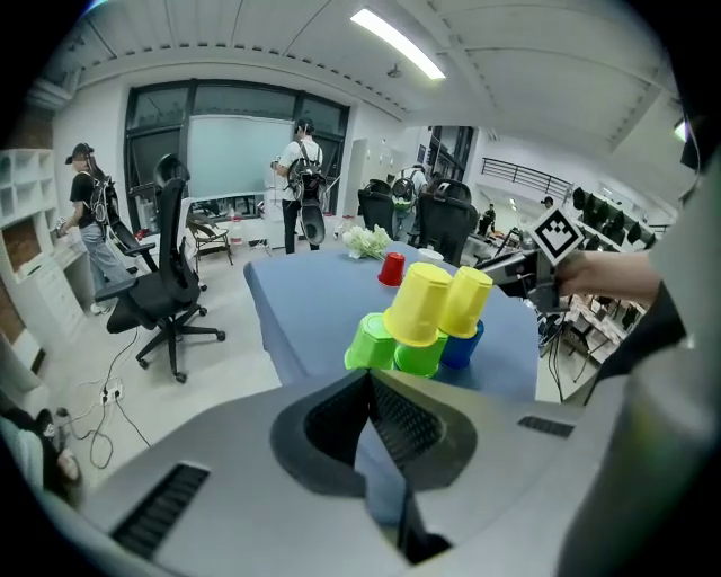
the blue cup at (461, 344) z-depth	0.2 meters.
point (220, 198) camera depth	2.0 meters.
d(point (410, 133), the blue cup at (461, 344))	4.7 meters.
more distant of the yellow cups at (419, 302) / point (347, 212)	Point (347, 212).
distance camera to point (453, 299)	0.2 meters.
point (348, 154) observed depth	2.7 meters.
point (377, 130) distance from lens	2.6 meters.
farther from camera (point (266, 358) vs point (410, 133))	Point (410, 133).
